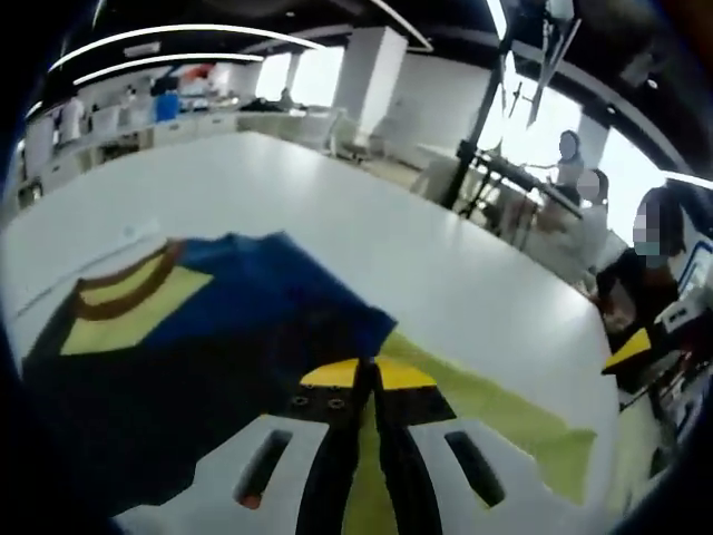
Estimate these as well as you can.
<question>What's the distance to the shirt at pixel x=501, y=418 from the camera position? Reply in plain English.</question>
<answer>The camera is 11.9 centimetres from the shirt at pixel x=501, y=418.</answer>
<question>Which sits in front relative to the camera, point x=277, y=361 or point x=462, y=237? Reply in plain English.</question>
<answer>Point x=277, y=361, it seems.</answer>
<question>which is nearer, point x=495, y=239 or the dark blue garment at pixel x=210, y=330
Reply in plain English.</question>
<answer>Going with the dark blue garment at pixel x=210, y=330.</answer>
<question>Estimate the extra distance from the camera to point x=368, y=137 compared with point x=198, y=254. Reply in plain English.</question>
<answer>Point x=368, y=137 is farther by 293.7 centimetres.</answer>
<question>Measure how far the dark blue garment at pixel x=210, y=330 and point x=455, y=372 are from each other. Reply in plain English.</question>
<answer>About 16.7 centimetres apart.</answer>
